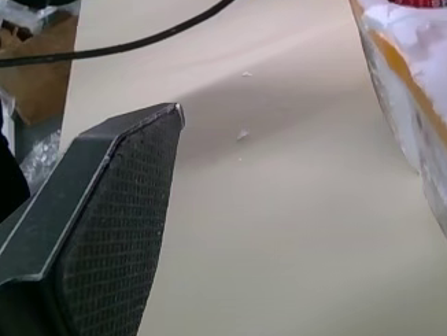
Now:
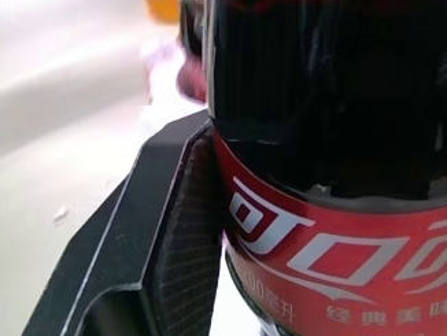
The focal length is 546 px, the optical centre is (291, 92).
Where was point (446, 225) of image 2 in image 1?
out of view
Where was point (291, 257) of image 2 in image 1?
out of view
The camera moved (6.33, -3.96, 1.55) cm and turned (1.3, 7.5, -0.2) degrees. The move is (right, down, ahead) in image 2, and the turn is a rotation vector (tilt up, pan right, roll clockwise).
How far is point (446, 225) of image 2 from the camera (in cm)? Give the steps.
In image 1: out of view, so can't triangulate
Depth ≈ 6.4 cm
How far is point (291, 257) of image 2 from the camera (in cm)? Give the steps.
In image 1: out of view, so can't triangulate
Depth ≈ 6.9 cm
